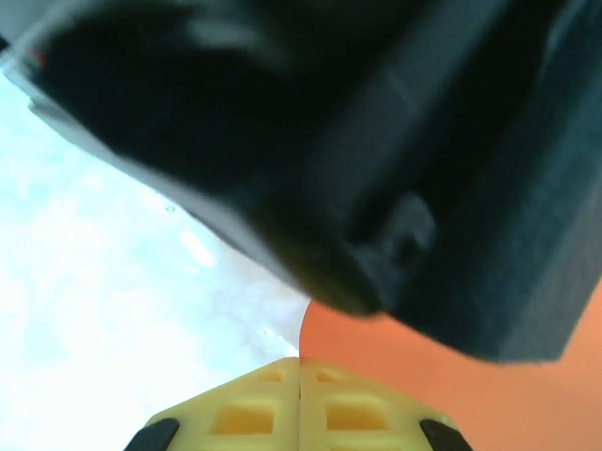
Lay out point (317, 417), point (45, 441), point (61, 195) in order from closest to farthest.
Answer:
point (317, 417) < point (45, 441) < point (61, 195)

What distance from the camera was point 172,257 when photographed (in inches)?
6.49

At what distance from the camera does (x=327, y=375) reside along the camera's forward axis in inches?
3.13

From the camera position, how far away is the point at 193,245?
16.6 cm

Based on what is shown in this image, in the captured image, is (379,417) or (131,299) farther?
(131,299)

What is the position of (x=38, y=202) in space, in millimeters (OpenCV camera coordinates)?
(-121, -11, 176)

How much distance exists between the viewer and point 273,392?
7.2cm

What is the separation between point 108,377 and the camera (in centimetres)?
14.8

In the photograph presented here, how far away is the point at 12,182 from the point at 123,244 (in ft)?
0.219

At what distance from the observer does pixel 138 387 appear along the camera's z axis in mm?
147

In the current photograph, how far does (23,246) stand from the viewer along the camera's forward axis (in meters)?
0.168

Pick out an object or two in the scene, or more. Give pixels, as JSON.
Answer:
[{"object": "orange paper", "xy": [426, 391]}]

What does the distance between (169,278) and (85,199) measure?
0.057 meters

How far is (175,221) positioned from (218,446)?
0.416 feet

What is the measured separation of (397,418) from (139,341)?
0.122 metres

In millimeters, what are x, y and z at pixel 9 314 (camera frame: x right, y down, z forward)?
(-122, 37, 158)

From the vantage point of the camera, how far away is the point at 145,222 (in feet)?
0.561

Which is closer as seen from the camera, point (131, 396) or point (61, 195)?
point (131, 396)
